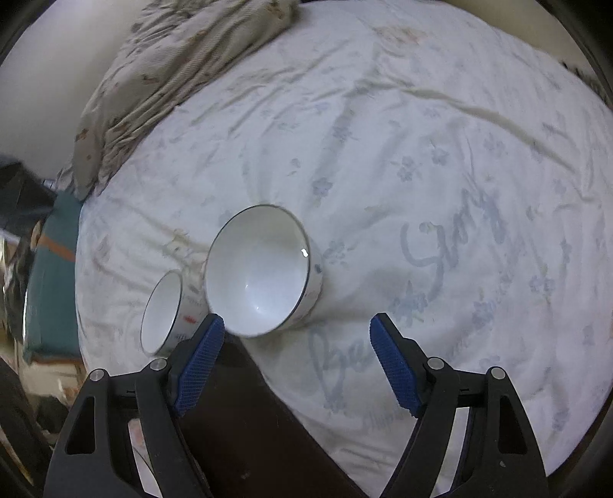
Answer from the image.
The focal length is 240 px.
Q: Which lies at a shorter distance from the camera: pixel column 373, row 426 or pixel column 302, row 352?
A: pixel column 373, row 426
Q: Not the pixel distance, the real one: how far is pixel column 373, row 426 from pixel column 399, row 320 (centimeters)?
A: 9.1 cm
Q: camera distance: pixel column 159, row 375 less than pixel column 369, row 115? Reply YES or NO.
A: YES
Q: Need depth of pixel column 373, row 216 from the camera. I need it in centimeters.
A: 20.3 cm
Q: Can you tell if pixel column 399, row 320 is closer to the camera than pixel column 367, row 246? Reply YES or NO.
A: YES
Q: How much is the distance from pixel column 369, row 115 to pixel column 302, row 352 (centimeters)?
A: 26.9 cm
